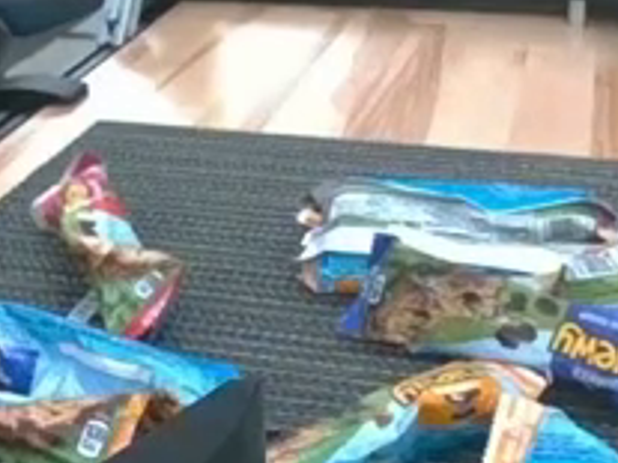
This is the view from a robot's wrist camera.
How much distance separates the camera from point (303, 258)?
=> 0.400 m
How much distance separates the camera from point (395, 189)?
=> 0.422 m
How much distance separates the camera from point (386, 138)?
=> 0.531 m
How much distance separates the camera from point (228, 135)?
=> 0.538 m
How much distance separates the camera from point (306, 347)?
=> 0.358 m
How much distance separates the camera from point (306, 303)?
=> 0.385 m
